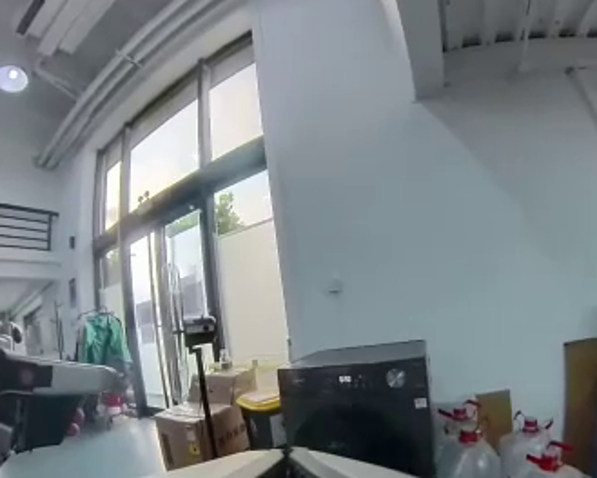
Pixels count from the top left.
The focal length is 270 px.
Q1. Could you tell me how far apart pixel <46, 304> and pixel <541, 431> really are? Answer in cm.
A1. 643.5 centimeters

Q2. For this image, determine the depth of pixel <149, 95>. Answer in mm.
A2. 4053 millimeters

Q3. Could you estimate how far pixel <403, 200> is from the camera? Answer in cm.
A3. 174.9 centimeters

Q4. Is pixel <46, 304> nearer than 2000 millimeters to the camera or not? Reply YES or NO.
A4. NO

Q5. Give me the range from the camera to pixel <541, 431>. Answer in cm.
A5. 80.5 centimeters

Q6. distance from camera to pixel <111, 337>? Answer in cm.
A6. 297.1 centimeters

